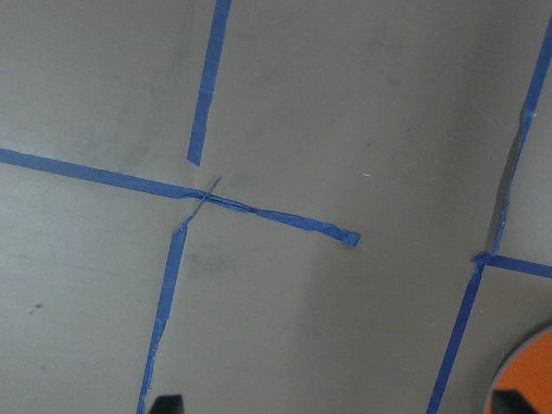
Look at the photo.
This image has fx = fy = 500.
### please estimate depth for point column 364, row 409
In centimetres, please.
42.0

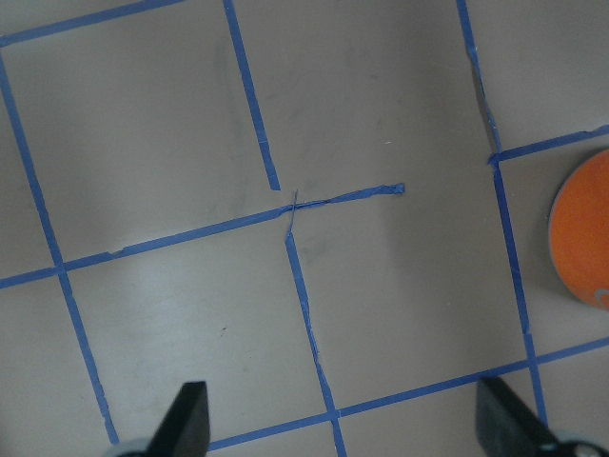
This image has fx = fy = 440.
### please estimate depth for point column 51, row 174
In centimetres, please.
46.0

